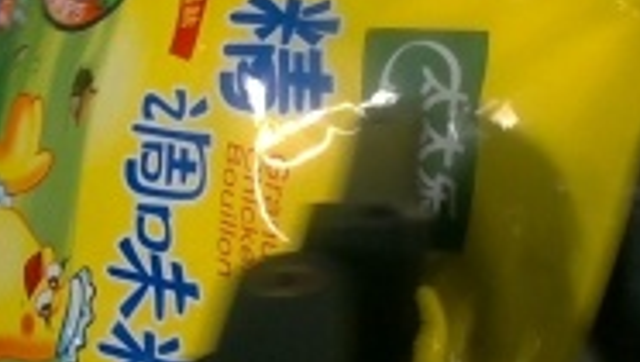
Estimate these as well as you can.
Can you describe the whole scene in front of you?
A glossy yellow package fills most of the view, turned on its side, with large blue Chinese characters, a green logo panel and a cartoon chicken at the left. Light glints off its plastic surface. A dark, out-of-focus gripper part covers some of the printing near the bottom.
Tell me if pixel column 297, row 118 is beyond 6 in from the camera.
nope
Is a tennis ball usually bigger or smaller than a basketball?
A tennis ball is usually much smaller than a basketball.
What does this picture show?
It shows a close-up of a shiny yellow food package with Chinese writing, partly blocked by a dark, blurry gripper.
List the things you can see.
Yellow plastic package, dark gripper part
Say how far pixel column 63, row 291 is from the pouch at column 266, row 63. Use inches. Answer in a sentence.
The distance is about 2.5 in.
